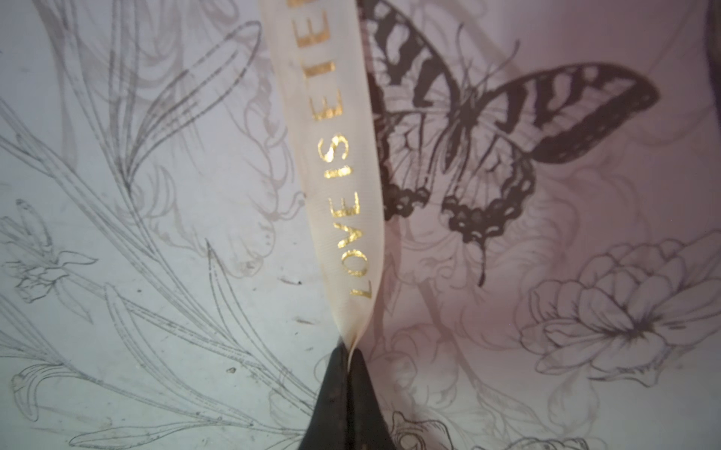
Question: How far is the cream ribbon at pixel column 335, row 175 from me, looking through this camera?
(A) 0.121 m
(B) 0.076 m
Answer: B

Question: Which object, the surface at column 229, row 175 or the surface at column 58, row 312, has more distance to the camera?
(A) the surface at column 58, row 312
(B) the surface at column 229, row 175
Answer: A

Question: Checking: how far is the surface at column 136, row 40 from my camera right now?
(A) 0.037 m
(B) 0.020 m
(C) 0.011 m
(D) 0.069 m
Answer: D

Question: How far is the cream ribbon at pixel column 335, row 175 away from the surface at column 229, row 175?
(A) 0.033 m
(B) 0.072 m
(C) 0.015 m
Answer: A

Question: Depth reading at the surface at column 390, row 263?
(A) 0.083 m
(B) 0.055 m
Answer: A

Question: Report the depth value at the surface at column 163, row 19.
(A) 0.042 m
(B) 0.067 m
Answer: B

